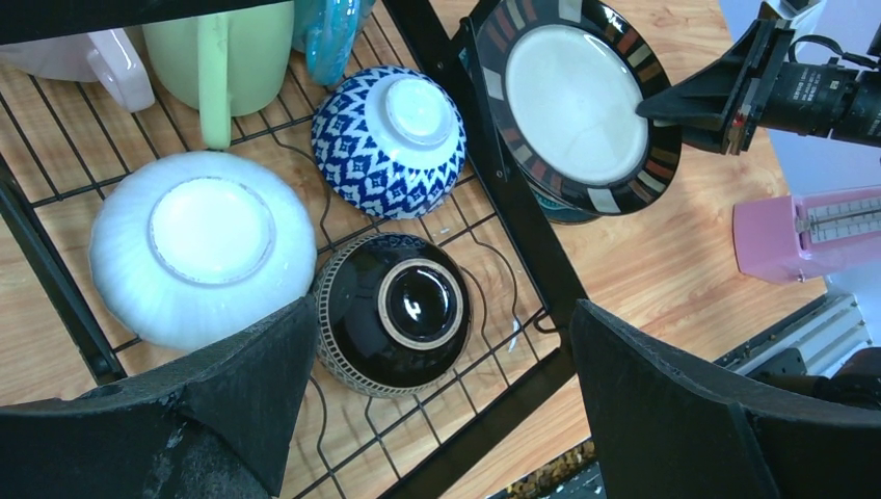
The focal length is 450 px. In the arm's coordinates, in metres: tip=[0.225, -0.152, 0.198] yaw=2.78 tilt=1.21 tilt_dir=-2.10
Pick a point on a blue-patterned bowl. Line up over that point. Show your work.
Blue-patterned bowl: pixel (386, 124)
Going straight down, the gripper lands at: (354, 336)
Offset right in the picture ~ 0.010 m
Offset up in the picture ~ 0.133 m
Picture right, in the arm's axes = (cos(yaw), sin(yaw)) = (cos(2.78), sin(2.78)) = (-0.935, 0.354)
Picture up, in the arm's axes = (-sin(yaw), cos(yaw)) = (-0.354, -0.935)
Move = offset right * picture right + offset up * picture up = 0.010 * (-0.935, 0.354) + 0.133 * (-0.354, -0.935) = (-0.056, -0.121) m
New position = tip + move = (0.225, -0.152) + (-0.056, -0.121) = (0.169, -0.273) m
Length of the move = sqrt((-0.056)**2 + (-0.121)**2) = 0.133 m
Lined up to begin with (within 0.02 m)? 0.133 >= 0.02, so no
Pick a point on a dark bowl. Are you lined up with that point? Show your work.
Dark bowl: pixel (390, 290)
Going straight down, the gripper lands at: (354, 336)
Offset right in the picture ~ 0.015 m
Offset up in the picture ~ 0.025 m
Picture right, in the arm's axes = (cos(yaw), sin(yaw)) = (cos(2.78), sin(2.78)) = (-0.935, 0.354)
Picture up, in the arm's axes = (-sin(yaw), cos(yaw)) = (-0.354, -0.935)
Move = offset right * picture right + offset up * picture up = 0.015 * (-0.935, 0.354) + 0.025 * (-0.354, -0.935) = (-0.023, -0.018) m
New position = tip + move = (0.225, -0.152) + (-0.023, -0.018) = (0.202, -0.170) m
Length of the move = sqrt((-0.023)**2 + (-0.018)**2) = 0.029 m
Lined up (within 0.02 m)? 0.029 >= 0.02, so no
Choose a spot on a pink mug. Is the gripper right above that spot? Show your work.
Pink mug: pixel (83, 57)
Going straight down, the gripper lands at: (354, 336)
Offset right in the picture ~ -0.159 m
Offset up in the picture ~ 0.147 m
Picture right, in the arm's axes = (cos(yaw), sin(yaw)) = (cos(2.78), sin(2.78)) = (-0.935, 0.354)
Picture up, in the arm's axes = (-sin(yaw), cos(yaw)) = (-0.354, -0.935)
Move = offset right * picture right + offset up * picture up = -0.159 * (-0.935, 0.354) + 0.147 * (-0.354, -0.935) = (0.097, -0.194) m
New position = tip + move = (0.225, -0.152) + (0.097, -0.194) = (0.322, -0.346) m
Length of the move = sqrt(0.097**2 + (-0.194)**2) = 0.217 m
Lined up (within 0.02 m)? 0.217 >= 0.02, so no
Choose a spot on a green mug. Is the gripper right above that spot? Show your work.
Green mug: pixel (218, 52)
Going straight down, the gripper lands at: (354, 336)
Offset right in the picture ~ -0.087 m
Offset up in the picture ~ 0.129 m
Picture right, in the arm's axes = (cos(yaw), sin(yaw)) = (cos(2.78), sin(2.78)) = (-0.935, 0.354)
Picture up, in the arm's axes = (-sin(yaw), cos(yaw)) = (-0.354, -0.935)
Move = offset right * picture right + offset up * picture up = -0.087 * (-0.935, 0.354) + 0.129 * (-0.354, -0.935) = (0.036, -0.151) m
New position = tip + move = (0.225, -0.152) + (0.036, -0.151) = (0.261, -0.303) m
Length of the move = sqrt(0.036**2 + (-0.151)**2) = 0.155 m
Lined up (within 0.02 m)? 0.155 >= 0.02, so no
